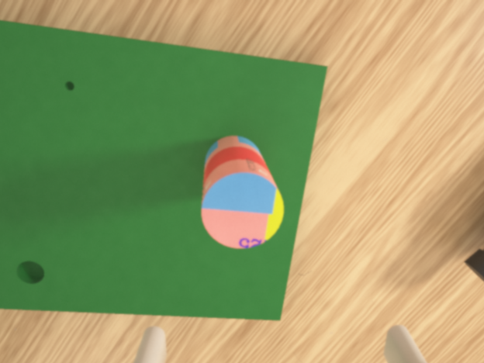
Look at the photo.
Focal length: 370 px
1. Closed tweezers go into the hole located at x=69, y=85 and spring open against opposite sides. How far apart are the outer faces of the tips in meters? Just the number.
0.004
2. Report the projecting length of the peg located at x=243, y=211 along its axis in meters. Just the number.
0.069
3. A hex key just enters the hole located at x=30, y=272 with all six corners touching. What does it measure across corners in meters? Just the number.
0.016
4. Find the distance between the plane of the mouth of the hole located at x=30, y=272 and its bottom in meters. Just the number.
0.007
